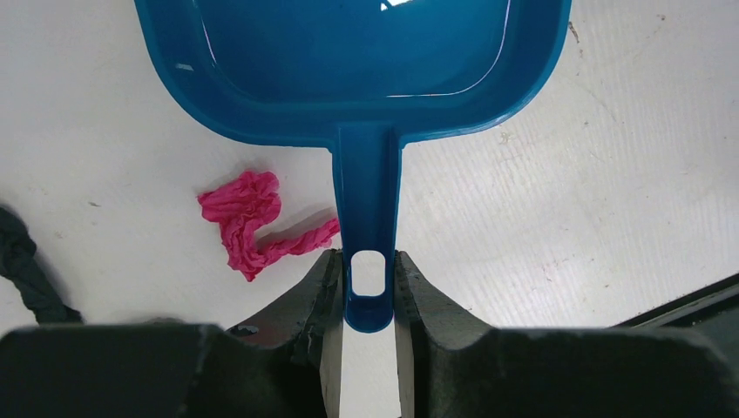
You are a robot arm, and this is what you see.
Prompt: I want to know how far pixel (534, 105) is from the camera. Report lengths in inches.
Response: 9.5 inches

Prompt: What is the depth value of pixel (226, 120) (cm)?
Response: 10.8 centimeters

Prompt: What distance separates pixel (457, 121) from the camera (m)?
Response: 0.112 meters

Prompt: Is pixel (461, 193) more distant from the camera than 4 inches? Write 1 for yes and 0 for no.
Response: 1

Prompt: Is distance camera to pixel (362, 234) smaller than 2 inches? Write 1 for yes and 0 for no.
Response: 0

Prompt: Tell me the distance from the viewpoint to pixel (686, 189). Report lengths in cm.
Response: 27.2 centimeters

